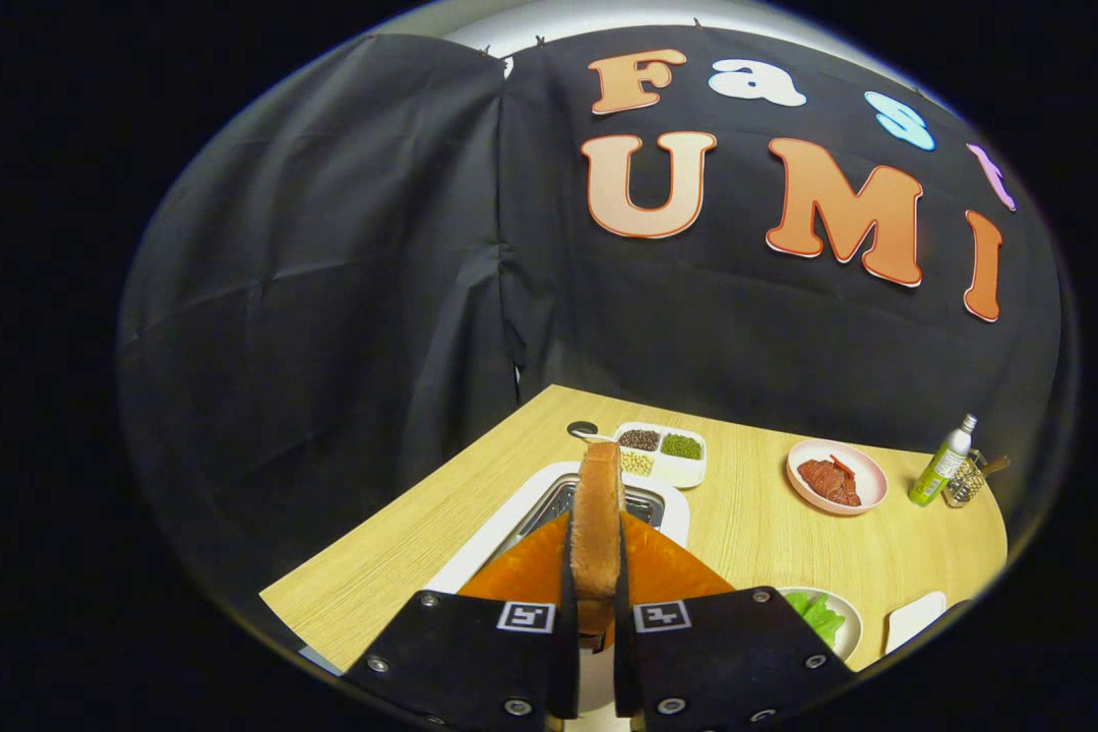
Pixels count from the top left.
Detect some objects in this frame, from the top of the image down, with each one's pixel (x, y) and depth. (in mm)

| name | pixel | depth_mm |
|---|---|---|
| orange letter | [610, 204] | 721 |
| white divided tray | [676, 472] | 472 |
| red meat | [829, 481] | 416 |

